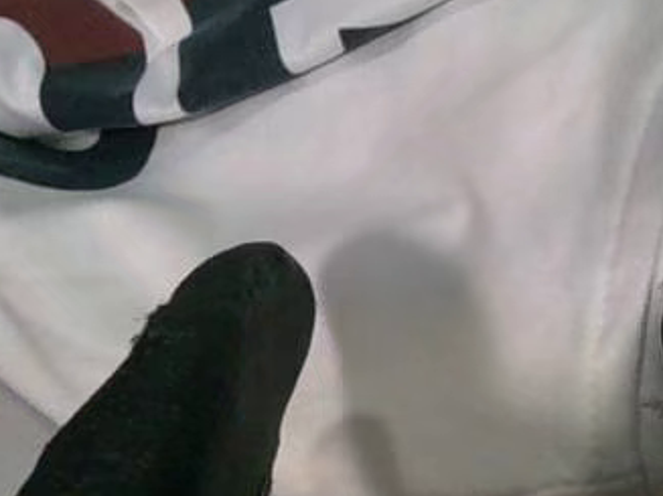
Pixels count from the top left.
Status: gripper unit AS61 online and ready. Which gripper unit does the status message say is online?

The gripper unit that is online is AS61.

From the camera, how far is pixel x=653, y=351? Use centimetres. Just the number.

10.6

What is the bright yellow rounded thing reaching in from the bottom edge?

It's black or very dark, not yellow; it looks like a gripper finger.

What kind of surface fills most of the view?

Pale, whitish fabric

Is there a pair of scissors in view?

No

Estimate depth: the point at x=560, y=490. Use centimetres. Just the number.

11.3

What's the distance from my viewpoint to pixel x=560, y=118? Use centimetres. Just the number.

12.4

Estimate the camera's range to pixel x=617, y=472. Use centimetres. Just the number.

10.8

